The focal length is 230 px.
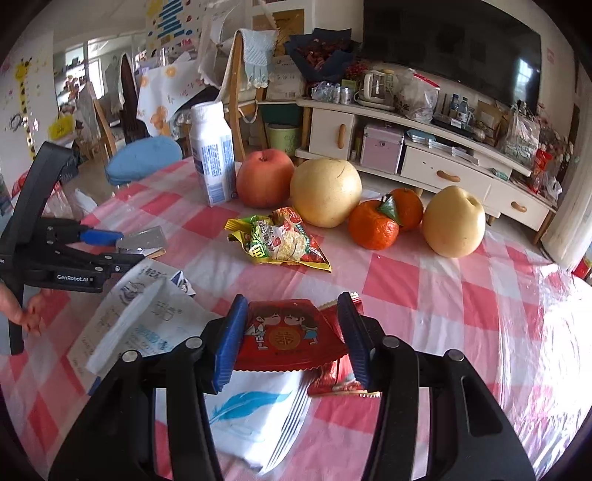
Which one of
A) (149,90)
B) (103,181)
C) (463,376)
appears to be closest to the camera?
(463,376)

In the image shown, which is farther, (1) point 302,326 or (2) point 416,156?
(2) point 416,156

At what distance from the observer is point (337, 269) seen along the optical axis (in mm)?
214

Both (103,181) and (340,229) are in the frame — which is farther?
(103,181)

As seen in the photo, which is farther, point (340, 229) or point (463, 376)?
point (340, 229)

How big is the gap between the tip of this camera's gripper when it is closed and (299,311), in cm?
1.2

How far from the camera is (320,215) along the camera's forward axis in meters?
0.232

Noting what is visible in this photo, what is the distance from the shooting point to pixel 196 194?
32.0 cm

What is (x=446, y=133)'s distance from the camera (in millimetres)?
873

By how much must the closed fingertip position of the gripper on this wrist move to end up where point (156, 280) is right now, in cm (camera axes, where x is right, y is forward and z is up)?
(-10.7, 2.2, 0.6)

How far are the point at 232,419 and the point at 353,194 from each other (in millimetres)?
218

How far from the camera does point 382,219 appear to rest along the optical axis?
0.211m

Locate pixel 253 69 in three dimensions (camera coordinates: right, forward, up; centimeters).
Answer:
(-21.8, 98.7, 96.3)

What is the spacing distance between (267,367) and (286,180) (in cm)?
21.4

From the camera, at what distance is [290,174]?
0.263 metres

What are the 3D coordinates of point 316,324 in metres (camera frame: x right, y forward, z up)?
(0.012, 0.112, -0.043)

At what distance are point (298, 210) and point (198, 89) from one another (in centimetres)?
128.1

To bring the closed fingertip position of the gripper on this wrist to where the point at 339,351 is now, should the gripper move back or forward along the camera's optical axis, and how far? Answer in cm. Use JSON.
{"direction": "back", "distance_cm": 2.9}

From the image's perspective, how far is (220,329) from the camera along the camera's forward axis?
84mm

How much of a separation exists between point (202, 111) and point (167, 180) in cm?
20.1

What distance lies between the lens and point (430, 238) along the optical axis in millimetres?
224

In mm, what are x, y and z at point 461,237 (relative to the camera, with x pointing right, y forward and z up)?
(178, 190, 4)

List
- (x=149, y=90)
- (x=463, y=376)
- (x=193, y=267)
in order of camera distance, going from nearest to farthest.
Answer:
(x=463, y=376)
(x=193, y=267)
(x=149, y=90)

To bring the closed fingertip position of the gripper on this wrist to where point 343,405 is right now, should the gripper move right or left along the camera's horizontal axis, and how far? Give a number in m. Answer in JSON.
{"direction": "right", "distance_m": 0.034}

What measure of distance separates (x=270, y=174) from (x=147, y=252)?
0.537 feet

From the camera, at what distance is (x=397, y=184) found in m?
1.229
